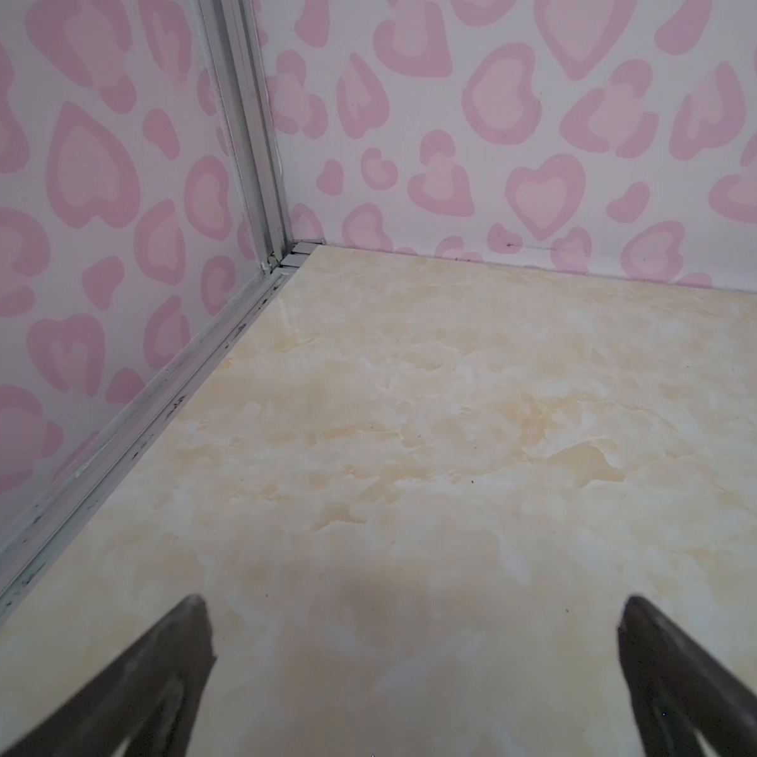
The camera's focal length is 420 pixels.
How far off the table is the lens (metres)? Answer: 0.206 meters
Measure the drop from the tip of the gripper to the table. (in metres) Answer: 0.105 meters
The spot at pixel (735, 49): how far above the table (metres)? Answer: 0.165 meters
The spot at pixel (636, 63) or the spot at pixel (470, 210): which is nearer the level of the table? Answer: the spot at pixel (470, 210)
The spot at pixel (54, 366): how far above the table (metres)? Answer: 0.020 meters
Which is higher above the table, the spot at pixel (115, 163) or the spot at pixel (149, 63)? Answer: the spot at pixel (149, 63)
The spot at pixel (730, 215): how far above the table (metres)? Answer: 0.051 meters
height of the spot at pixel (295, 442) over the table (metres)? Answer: 0.000 meters
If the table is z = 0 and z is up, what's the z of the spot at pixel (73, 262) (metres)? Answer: 0.068 meters
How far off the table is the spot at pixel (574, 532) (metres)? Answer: 0.000 meters
